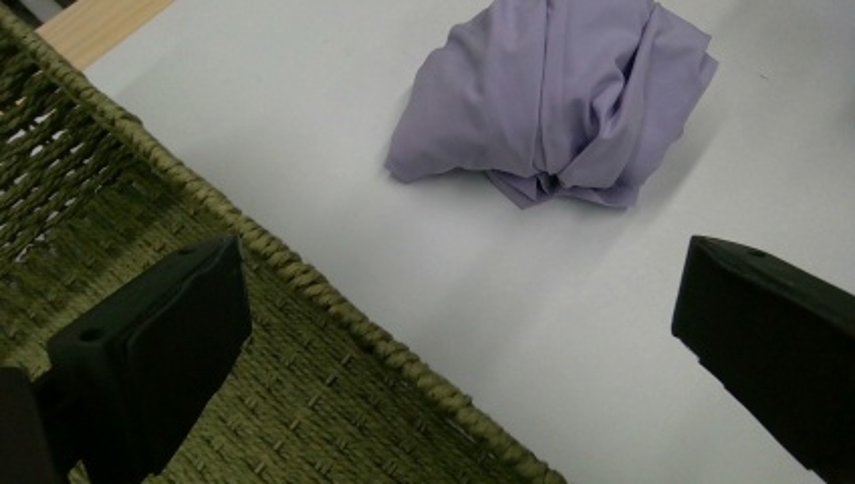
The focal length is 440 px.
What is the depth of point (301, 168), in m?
0.267
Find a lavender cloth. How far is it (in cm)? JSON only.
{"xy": [559, 87], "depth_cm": 19.9}
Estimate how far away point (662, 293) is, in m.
0.233
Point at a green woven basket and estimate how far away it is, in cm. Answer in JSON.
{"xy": [331, 410], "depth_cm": 21.7}
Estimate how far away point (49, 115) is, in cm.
21.7
